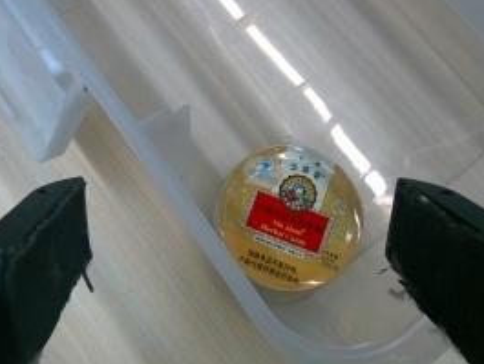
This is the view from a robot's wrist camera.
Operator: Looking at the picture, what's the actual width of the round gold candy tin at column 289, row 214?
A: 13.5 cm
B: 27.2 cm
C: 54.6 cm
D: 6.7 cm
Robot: D
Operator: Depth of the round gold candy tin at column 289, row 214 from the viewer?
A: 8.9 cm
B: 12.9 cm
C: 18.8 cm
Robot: C
